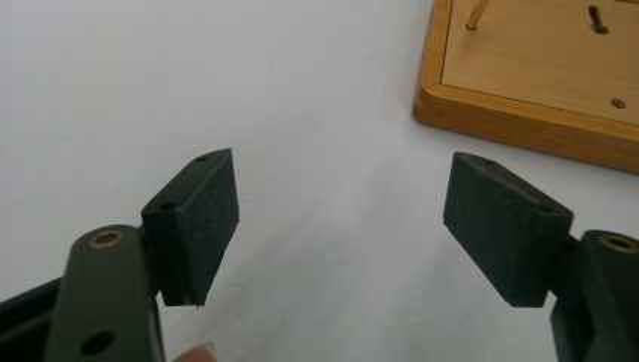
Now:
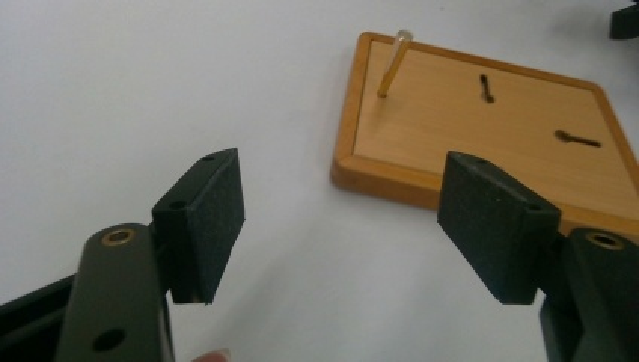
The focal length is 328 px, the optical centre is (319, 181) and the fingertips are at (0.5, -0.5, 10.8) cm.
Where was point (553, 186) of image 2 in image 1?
out of view
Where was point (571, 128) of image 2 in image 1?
out of view
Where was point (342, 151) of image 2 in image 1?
[429, 80]
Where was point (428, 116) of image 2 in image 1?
[526, 48]
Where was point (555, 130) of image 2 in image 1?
out of view
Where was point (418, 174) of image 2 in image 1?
[515, 103]
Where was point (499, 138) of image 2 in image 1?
[615, 69]
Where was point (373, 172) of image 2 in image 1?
[463, 101]
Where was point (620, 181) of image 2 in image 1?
out of view
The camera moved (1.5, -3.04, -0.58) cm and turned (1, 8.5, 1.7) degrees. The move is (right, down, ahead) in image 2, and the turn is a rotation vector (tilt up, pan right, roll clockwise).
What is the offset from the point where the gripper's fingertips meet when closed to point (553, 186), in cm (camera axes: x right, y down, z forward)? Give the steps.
In image 1: out of view, so can't triangulate
Depth by eye ≈ 16.7 cm
Right of the camera = (x - centre x) × depth / focal length = (553 - 319) × 16.7 / 328 = 11.9 cm
Down from the camera = (y - centre y) × depth / focal length = (186 - 181) × 16.7 / 328 = 0.3 cm
Offset = (right, down, depth) - fingertips = (11.9, 0.3, 16.7) - (0.5, -0.5, 10.8) = (11.4, 0.8, 5.9) cm
Between the fingers? no
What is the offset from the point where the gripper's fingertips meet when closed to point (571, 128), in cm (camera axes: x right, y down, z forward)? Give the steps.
In image 1: out of view, so can't triangulate
Depth by eye ≈ 19.5 cm
Right of the camera ≈ 15.2 cm
Down from the camera ≈ -3.1 cm
Offset = (right, down, depth) - fingertips = (15.2, -3.1, 19.5) - (0.5, -0.5, 10.8) = (14.7, -2.6, 8.7) cm
Between the fingers? no
